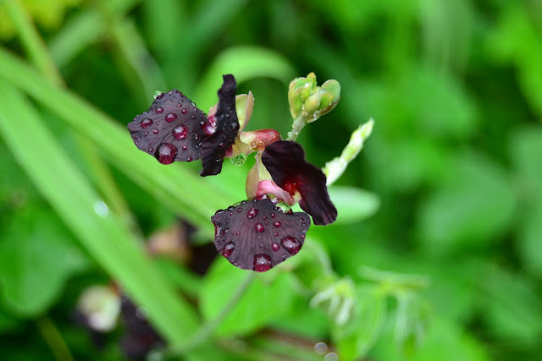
Determine the distance from the pink flower part seen at (x=273, y=190) to the curled dark petal seen at (x=222, y=129). Give it in cm.
Answer:
1.4 centimeters
Determine the distance from the flower stem seen at (x=215, y=320) to the dark purple flower seen at (x=188, y=128).
(a) 11.6 centimeters (b) 5.3 centimeters
Answer:
b
how long is the curled dark petal seen at (x=222, y=129) actually, not in the image
Give it in cm.
Answer:
1.5 centimeters
Does the dark purple flower seen at (x=188, y=128) fit in 4 centimeters of space side to side?
(a) No (b) Yes
Answer:
b
What's the depth of the flower stem seen at (x=215, y=320) in this frame?
(a) 16.9 centimeters (b) 30.4 centimeters
Answer:
a
